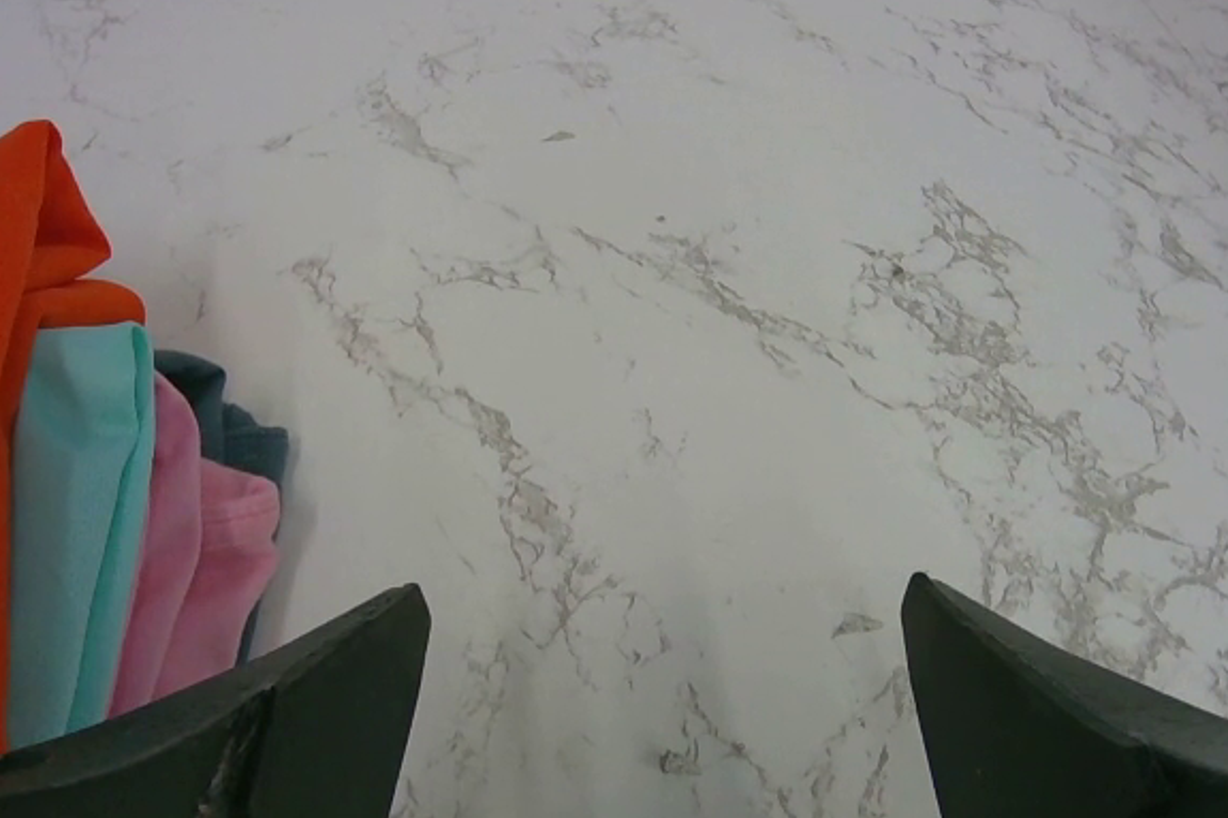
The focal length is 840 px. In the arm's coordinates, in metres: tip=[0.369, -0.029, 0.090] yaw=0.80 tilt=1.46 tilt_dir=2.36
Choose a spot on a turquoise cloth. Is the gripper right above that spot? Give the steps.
Turquoise cloth: pixel (88, 421)
Where the gripper would land: (663, 741)
Offset right in the image ≈ -0.119 m
Offset up in the image ≈ 0.042 m
Image right, in the arm's axes = (cos(yaw), sin(yaw)) = (cos(0.80), sin(0.80)) = (0.697, 0.717)
Image up, in the arm's axes = (-sin(yaw), cos(yaw)) = (-0.717, 0.697)
Move = offset right × image right + offset up × image up = -0.119 × (0.697, 0.717) + 0.042 × (-0.717, 0.697) = (-0.113, -0.056) m
Target = tip + move = (0.369, -0.029) + (-0.113, -0.056) = (0.256, -0.085) m
Length of the move = √((-0.113)² + (-0.056)²) = 0.126 m
Lined up (within 0.02 m)? 0.126 ≥ 0.02, so no
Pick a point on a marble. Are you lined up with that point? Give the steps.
Marble: pixel (671, 317)
Where the gripper would land: (663, 741)
Offset right in the image ≈ 0.004 m
Offset up in the image ≈ 0.144 m
Image right, in the arm's axes = (cos(yaw), sin(yaw)) = (cos(0.80), sin(0.80)) = (0.697, 0.717)
Image up, in the arm's axes = (-sin(yaw), cos(yaw)) = (-0.717, 0.697)
Move = offset right × image right + offset up × image up = 0.004 × (0.697, 0.717) + 0.144 × (-0.717, 0.697) = (-0.100, 0.103) m
Target = tip + move = (0.369, -0.029) + (-0.100, 0.103) = (0.269, 0.074) m
Length of the move = √((-0.100)² + 0.103²) = 0.144 m
Lined up (within 0.02 m)? 0.144 ≥ 0.02, so no
